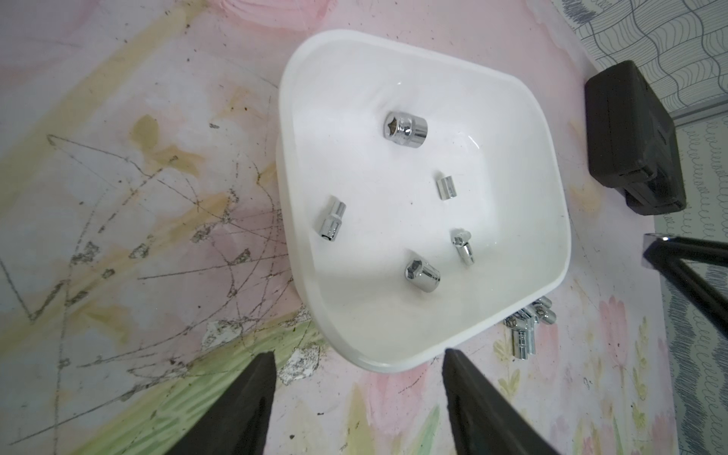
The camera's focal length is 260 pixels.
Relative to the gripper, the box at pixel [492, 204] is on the right.
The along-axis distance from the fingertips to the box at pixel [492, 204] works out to 18.9cm.
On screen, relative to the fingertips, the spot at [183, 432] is lower.
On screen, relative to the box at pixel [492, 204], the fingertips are lower.
